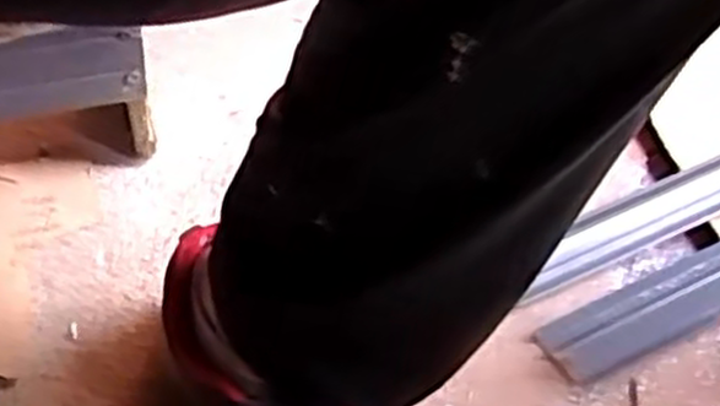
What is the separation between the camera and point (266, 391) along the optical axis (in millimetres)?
464

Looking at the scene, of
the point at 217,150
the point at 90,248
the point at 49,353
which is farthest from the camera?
the point at 217,150

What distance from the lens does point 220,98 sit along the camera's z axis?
759 millimetres

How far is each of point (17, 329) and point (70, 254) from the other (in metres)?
0.069

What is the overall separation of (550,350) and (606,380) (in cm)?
3.8

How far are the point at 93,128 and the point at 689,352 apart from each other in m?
0.444

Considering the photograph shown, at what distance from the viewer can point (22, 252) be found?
642 mm

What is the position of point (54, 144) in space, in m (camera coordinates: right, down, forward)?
(-0.231, -0.045, 0.725)

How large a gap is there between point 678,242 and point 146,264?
1.184 ft

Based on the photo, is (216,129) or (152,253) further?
(216,129)

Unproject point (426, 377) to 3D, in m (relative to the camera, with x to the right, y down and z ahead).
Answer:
(0.030, 0.080, 0.449)

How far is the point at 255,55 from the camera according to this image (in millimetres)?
775

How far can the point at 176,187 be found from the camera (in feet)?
2.290

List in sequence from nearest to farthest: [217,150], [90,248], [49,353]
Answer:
[49,353] < [90,248] < [217,150]

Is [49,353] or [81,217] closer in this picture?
[49,353]

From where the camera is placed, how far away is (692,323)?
630 millimetres

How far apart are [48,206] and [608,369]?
15.35 inches

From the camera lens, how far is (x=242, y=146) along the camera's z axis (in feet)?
2.370

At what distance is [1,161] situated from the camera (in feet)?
2.302

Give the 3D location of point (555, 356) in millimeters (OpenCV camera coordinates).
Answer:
(122, 96, 623)

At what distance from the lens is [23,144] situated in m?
0.720

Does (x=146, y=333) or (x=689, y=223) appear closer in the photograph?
(x=146, y=333)

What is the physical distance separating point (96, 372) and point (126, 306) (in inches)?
2.08
